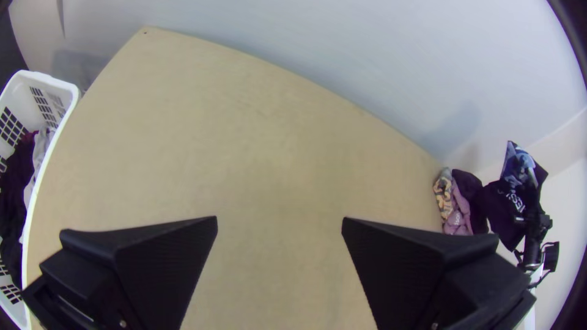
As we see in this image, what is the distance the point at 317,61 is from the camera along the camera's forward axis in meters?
0.449

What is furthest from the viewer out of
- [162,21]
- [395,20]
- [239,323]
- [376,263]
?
[162,21]

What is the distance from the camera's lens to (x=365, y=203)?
0.416 meters

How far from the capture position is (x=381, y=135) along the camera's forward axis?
0.519 metres

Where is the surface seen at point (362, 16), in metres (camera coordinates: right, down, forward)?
(0.169, -0.309, 0.319)

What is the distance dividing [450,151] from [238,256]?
0.885 meters

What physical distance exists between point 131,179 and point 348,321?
453 millimetres

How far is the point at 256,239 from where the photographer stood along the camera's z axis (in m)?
0.308

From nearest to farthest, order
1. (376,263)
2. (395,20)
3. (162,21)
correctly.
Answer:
(376,263) < (395,20) < (162,21)

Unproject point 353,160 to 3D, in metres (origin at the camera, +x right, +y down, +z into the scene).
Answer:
(0.164, -0.019, 0.443)

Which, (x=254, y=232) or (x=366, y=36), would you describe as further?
(x=366, y=36)

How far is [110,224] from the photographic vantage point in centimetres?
22.6

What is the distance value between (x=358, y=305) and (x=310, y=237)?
0.185 m

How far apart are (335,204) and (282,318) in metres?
0.228

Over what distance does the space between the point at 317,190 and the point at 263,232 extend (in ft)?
0.414

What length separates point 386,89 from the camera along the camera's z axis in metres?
0.485

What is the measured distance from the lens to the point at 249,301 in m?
0.270

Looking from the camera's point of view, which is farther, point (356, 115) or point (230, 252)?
point (356, 115)

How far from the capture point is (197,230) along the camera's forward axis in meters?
0.085

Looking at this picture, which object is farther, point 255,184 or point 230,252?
point 255,184

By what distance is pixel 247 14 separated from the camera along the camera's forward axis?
0.350 metres

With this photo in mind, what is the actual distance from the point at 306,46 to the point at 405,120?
39.4 centimetres

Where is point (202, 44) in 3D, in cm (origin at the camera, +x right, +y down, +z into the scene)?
(-17.2, -28.0, 39.1)
